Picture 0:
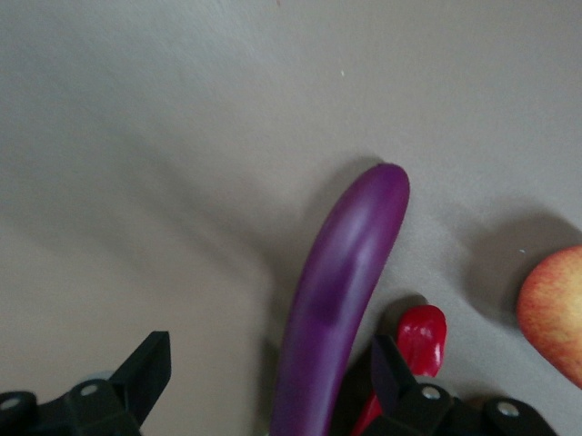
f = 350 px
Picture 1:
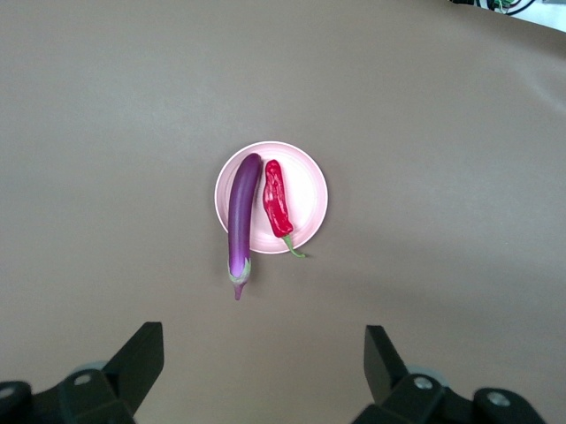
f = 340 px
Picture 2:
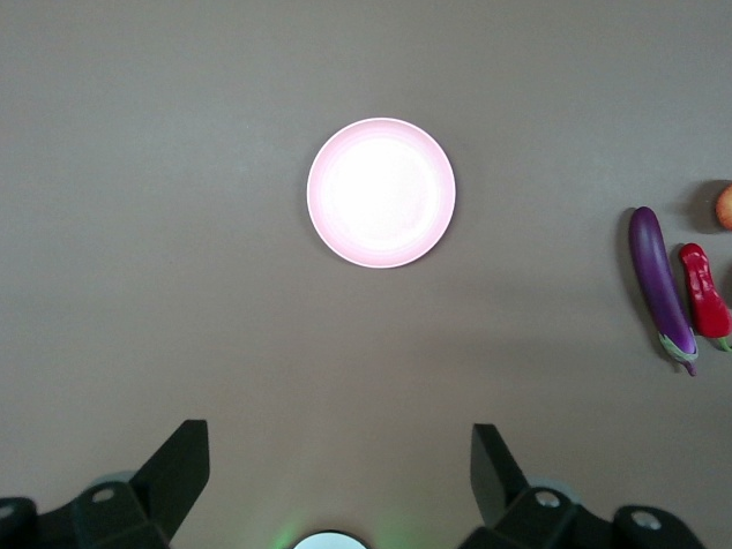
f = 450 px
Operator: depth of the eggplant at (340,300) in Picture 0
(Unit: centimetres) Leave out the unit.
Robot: 17.7
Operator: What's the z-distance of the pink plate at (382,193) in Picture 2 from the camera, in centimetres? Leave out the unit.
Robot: 61.6
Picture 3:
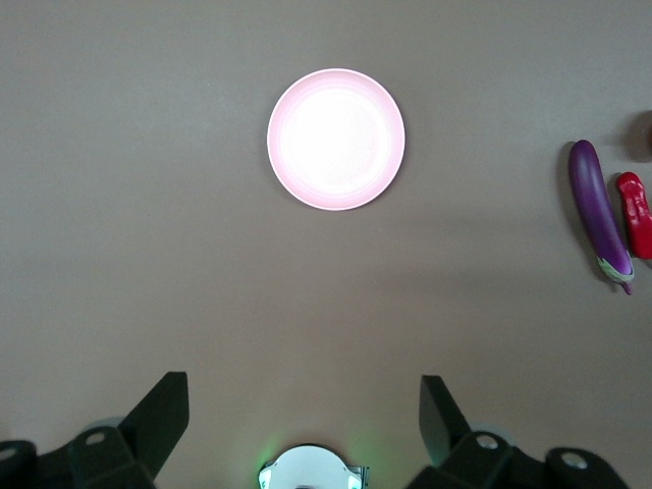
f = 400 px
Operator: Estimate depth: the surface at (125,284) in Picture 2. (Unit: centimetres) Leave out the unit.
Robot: 65.8
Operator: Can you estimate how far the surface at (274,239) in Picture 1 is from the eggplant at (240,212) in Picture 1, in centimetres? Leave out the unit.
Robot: 9.1
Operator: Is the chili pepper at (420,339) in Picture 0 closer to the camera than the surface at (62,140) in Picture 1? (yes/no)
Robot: yes
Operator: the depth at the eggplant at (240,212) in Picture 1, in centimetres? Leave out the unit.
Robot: 57.3
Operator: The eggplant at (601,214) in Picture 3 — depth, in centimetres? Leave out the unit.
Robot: 56.5
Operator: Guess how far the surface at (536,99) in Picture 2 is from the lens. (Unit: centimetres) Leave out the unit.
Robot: 59.6
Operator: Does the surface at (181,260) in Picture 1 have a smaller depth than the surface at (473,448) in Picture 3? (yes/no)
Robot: no
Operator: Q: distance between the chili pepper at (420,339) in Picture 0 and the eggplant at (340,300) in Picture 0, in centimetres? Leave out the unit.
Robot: 5.5
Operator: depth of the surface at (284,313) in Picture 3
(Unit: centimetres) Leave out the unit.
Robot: 65.7
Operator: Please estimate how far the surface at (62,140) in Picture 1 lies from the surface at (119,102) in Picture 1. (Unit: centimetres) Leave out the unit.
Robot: 12.7
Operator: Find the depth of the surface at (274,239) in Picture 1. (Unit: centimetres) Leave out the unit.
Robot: 62.6
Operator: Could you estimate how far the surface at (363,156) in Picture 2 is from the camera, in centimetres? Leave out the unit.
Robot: 60.9
